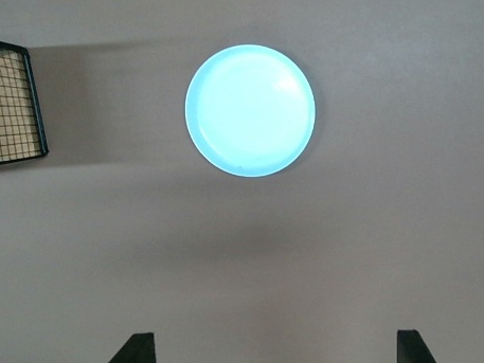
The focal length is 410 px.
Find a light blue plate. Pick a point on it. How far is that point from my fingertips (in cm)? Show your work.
Where the fingertips would meet: pixel (276, 339), depth ≈ 16.4 cm
Light blue plate: pixel (250, 103), depth ≈ 59.4 cm
Ahead = object depth - fingertip depth = 59.4 - 16.4 = 43.0 cm
Right of the fingertips ≈ -6.6 cm
Down from the fingertips ≈ -18.6 cm
Distance = sqrt(ahead^2 + right^2 + down^2) = sqrt(43.0^2 + (-6.6)^2 + (-18.6)^2) = 47.3 cm
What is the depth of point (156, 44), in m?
0.58
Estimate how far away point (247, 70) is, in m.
0.58
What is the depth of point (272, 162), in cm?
60.7
